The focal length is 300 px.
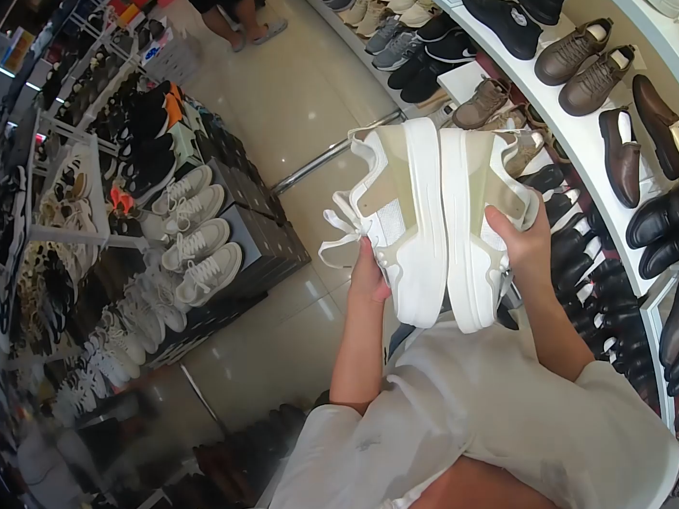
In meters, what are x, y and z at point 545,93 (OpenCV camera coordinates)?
(0.486, -0.396, 0.510)

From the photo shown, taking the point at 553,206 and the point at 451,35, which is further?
the point at 451,35

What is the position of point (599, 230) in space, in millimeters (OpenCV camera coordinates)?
(811, -71, 667)

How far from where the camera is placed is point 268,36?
1528 millimetres

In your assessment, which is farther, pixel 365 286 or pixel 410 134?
pixel 365 286

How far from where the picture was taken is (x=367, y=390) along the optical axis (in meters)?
0.42

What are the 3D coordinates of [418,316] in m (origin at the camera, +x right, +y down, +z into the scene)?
(0.094, 0.076, 0.343)

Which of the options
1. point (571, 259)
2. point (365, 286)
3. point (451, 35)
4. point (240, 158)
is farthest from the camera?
point (240, 158)

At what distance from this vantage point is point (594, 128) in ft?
1.58

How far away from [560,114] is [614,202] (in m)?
0.26

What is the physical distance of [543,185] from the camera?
2.517 ft

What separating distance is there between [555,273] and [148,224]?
1.59m

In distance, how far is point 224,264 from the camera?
0.88m

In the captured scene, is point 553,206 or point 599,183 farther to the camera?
point 553,206

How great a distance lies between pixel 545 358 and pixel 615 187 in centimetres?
51.1

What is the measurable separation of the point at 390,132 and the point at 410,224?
0.12 metres

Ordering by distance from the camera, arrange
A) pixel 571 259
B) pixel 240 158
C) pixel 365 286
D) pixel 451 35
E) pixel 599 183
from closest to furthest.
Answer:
pixel 365 286 → pixel 599 183 → pixel 571 259 → pixel 451 35 → pixel 240 158

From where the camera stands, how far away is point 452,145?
1.112ft

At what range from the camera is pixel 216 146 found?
1173 mm

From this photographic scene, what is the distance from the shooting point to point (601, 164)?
18.86 inches

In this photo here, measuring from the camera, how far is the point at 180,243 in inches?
33.92

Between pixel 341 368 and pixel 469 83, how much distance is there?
1.05 meters

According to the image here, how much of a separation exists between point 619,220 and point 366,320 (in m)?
0.65
